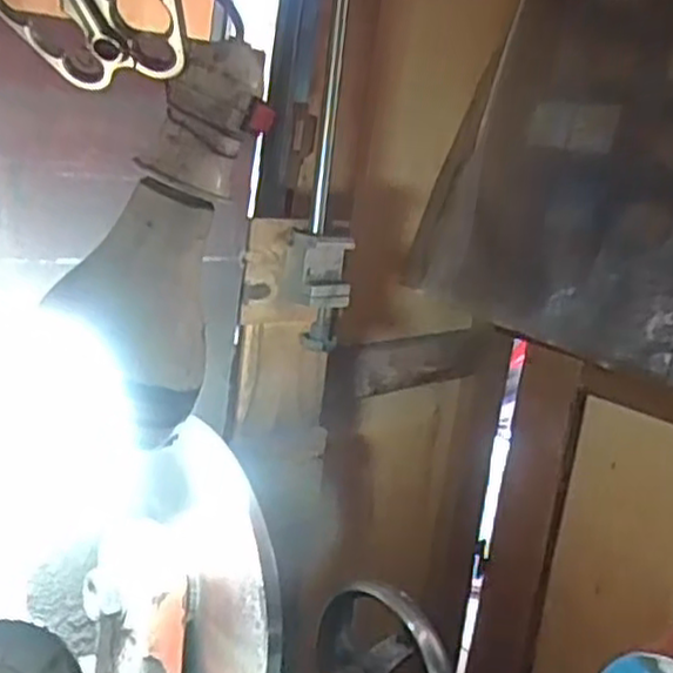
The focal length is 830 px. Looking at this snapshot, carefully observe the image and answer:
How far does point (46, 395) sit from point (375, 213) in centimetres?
60.5

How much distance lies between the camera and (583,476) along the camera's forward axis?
4.632ft

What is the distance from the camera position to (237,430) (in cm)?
85.0

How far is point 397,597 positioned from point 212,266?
1.044 feet

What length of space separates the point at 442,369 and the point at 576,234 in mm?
294

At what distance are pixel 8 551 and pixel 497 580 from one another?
1.06 m

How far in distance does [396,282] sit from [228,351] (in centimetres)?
46.8

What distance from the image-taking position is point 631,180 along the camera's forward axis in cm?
124.6

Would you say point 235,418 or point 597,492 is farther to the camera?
point 597,492

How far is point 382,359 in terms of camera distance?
1182 mm

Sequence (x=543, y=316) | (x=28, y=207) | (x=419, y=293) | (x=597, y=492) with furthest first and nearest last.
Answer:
(x=597, y=492) > (x=419, y=293) > (x=543, y=316) > (x=28, y=207)

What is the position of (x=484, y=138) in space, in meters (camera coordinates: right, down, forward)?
(0.213, -0.287, 1.203)

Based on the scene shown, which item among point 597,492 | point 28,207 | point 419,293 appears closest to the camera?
point 28,207

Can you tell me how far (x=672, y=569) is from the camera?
1401 mm

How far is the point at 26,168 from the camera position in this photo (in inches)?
23.58

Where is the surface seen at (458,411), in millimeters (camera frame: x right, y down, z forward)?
(198, 121, 1381)

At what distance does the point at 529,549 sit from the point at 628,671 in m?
1.07

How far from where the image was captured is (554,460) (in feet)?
4.64

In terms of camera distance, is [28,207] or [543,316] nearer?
[28,207]

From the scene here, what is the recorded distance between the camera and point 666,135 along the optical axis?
1186 millimetres

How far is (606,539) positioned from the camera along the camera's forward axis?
1.43 m

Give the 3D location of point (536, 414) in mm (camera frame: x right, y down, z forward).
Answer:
(325, 125, 1395)

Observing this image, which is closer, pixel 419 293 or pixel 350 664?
pixel 350 664
